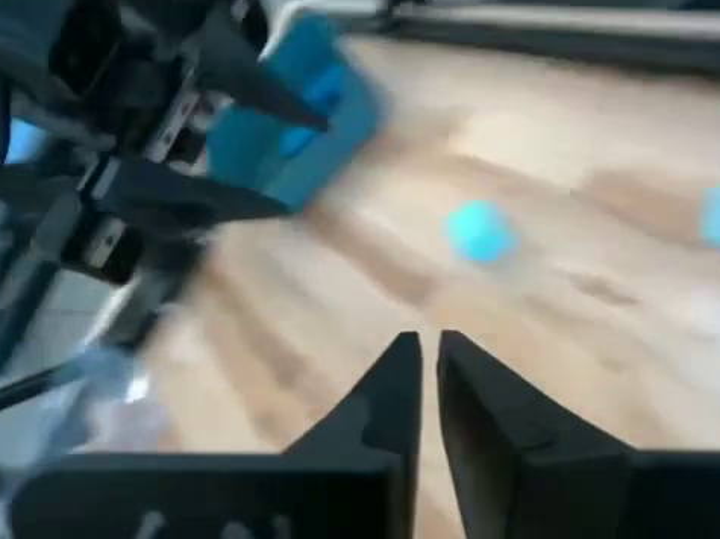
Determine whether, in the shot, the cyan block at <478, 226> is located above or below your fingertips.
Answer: above
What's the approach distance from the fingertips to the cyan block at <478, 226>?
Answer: 236 mm
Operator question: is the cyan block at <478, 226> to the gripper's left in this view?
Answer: no
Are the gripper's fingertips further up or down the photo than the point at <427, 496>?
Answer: up
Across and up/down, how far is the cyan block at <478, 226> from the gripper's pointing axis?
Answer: right by 56 mm and down by 35 mm
